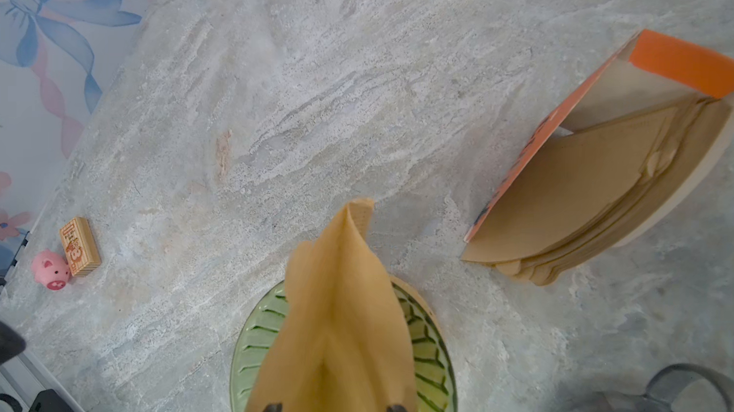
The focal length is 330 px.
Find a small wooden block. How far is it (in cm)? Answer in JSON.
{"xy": [81, 252], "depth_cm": 37.3}
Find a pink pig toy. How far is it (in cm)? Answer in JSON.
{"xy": [49, 264], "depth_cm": 36.9}
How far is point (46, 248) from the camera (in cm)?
40.7
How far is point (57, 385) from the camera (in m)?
0.38
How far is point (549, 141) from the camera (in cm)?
25.1
